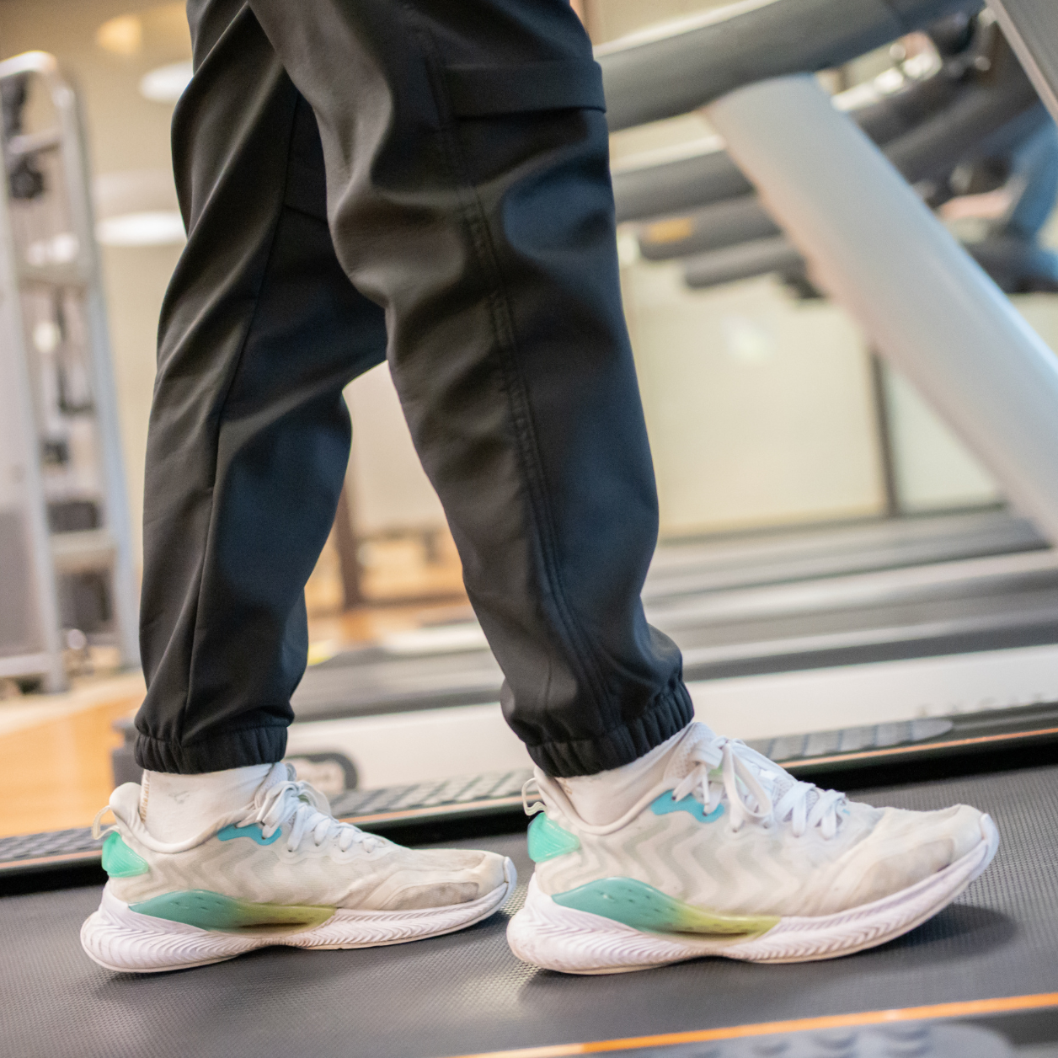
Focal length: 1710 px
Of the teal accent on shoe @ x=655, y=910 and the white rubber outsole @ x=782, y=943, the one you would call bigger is the white rubber outsole.
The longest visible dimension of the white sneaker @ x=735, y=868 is 27.5 centimetres.
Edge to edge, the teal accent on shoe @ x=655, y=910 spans 2.4 centimetres.
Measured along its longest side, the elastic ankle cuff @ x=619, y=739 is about 9.4 centimetres.
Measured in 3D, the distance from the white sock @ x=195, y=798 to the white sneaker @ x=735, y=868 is 36.6 centimetres.
